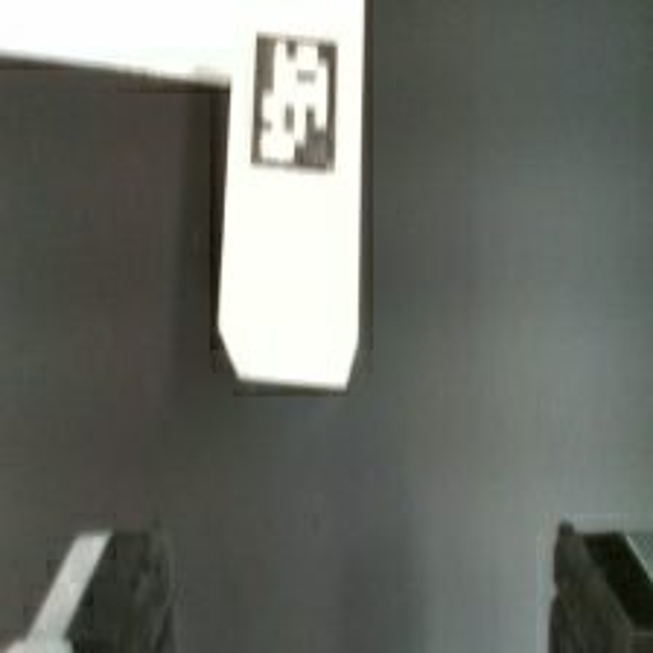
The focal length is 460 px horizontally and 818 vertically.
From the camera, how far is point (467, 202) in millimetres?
140

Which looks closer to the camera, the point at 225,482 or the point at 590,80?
the point at 225,482

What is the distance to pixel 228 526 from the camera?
12.1 cm

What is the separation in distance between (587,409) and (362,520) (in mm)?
67

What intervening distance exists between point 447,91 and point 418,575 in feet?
0.27

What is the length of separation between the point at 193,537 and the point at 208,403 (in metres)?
0.02

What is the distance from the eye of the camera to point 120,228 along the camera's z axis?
131 millimetres

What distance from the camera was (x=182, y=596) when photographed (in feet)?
0.39

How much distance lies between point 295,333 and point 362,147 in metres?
0.05

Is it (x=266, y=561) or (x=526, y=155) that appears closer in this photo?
(x=266, y=561)

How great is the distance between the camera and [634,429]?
133 mm

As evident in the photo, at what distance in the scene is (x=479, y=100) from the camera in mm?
145

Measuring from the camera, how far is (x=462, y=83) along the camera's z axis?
0.14 m

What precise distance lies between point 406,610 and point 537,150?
0.289ft

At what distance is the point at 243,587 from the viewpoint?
0.391 feet

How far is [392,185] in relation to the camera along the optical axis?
0.455 feet

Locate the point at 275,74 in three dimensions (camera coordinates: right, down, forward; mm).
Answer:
(-13, -32, 107)

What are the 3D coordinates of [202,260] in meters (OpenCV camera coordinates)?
(-0.037, -0.010, 0.131)

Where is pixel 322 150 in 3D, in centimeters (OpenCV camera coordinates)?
(-0.2, -2.2, 10.6)

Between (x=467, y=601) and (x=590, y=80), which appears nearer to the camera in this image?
(x=467, y=601)

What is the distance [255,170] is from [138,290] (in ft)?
0.15
